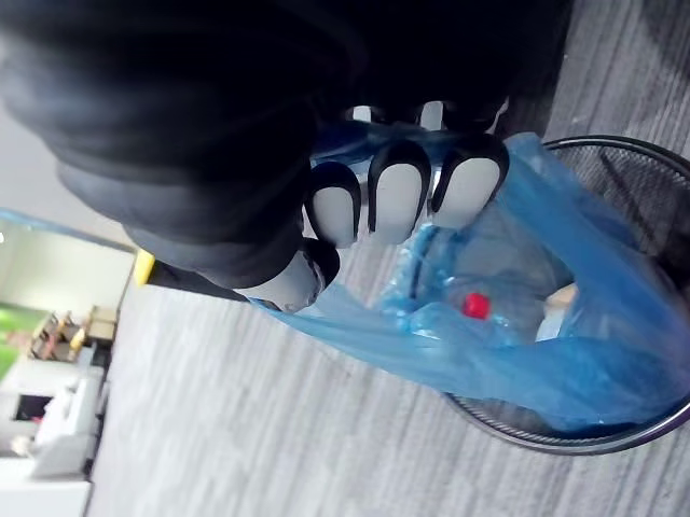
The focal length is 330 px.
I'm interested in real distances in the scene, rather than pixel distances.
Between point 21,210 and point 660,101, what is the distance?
1.73 meters

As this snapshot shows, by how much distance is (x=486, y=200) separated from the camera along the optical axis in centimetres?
10.0

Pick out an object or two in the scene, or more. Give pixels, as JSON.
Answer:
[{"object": "blue bag", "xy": [562, 355]}, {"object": "small mesh bin", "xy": [636, 152]}, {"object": "red cap", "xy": [475, 305]}]

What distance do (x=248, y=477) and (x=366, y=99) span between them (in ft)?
3.71

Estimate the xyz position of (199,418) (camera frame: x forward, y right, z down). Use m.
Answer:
(1.447, -0.616, 0.659)

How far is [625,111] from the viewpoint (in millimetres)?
427

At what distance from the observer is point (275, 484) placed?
0.85 m

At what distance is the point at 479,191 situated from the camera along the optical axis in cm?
9.5

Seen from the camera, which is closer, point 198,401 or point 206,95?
point 206,95

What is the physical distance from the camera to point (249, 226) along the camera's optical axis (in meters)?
0.07

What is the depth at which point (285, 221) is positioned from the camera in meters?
0.07

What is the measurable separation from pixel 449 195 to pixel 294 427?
87.7 cm

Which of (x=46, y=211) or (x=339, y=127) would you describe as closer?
(x=339, y=127)

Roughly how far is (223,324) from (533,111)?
1.45 m

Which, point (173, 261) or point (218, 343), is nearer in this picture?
point (173, 261)

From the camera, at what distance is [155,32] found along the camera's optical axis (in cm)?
3.6

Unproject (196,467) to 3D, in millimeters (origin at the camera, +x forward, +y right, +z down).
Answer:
(1314, -574, 801)

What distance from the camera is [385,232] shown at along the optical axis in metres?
0.11
